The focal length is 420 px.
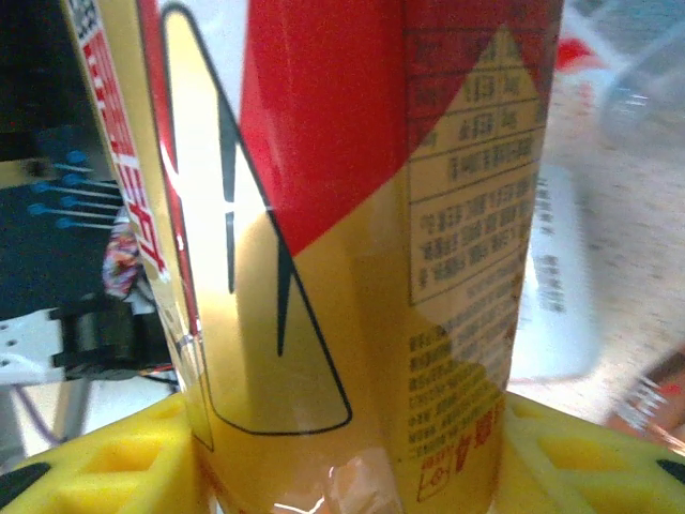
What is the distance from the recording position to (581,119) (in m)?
0.238

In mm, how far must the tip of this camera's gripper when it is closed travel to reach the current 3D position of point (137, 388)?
646

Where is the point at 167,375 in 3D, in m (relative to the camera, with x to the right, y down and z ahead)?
(-0.234, 0.151, 0.552)

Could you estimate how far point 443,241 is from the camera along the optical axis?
0.178 ft

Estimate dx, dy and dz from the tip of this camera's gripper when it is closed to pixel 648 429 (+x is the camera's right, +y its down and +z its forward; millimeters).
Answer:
(122, 34, 75)

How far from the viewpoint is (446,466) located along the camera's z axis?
66 millimetres

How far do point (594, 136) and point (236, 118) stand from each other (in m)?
0.248

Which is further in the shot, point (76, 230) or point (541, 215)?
point (76, 230)

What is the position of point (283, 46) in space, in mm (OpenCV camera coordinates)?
(-6, -21, 42)

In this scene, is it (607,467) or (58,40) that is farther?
(58,40)

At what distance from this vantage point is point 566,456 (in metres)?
0.063

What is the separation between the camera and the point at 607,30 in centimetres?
17.5

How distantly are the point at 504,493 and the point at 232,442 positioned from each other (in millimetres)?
54

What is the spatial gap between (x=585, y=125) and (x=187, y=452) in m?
0.258

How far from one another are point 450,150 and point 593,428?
0.057 metres

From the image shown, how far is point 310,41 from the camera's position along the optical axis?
41 mm

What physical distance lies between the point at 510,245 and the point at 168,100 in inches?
1.98

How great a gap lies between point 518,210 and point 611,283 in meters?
0.202

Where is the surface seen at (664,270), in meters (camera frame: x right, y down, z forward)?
(0.161, 0.005, 0.209)

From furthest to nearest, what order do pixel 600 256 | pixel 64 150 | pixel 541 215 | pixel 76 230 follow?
pixel 76 230 → pixel 64 150 → pixel 600 256 → pixel 541 215

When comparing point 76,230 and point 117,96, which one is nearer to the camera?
point 117,96

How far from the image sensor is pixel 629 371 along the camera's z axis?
0.710 ft

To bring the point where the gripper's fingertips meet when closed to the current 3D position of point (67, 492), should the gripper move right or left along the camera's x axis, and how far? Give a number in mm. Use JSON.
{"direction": "left", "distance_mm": 39}

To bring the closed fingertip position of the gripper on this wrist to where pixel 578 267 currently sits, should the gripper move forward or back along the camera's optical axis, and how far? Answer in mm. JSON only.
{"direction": "forward", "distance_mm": 102}

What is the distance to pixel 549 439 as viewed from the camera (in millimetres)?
69

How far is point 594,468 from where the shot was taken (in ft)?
0.225

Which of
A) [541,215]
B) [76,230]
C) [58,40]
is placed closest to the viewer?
[58,40]
